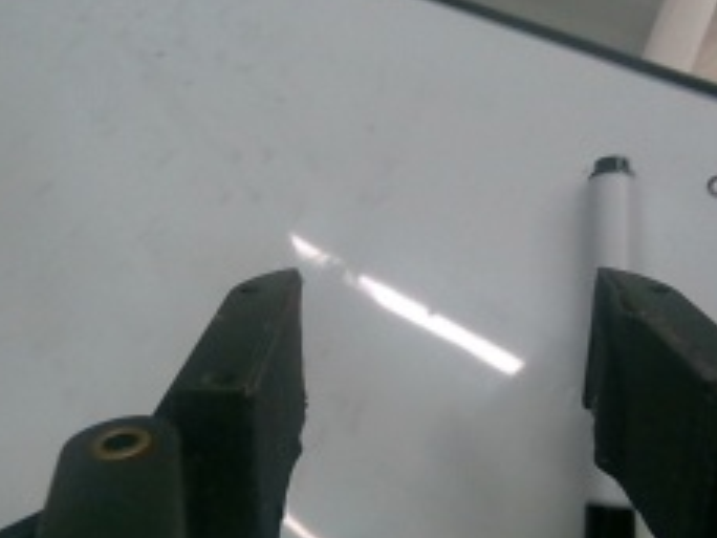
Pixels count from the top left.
Operator: How much distance separates the camera from the marker at (614, 231) in inches?
Robot: 6.0
Operator: Judge whether the spot at pixel (473, 184) lies more than 4 inches away from the camera.
Robot: yep
Operator: How much distance separates the camera from the spot at pixel (558, 212) in inches?
Robot: 6.3
Operator: What's the difference between how far the spot at pixel (347, 155) is and how far the spot at pixel (533, 423) is from the camera in inches?
Robot: 1.4
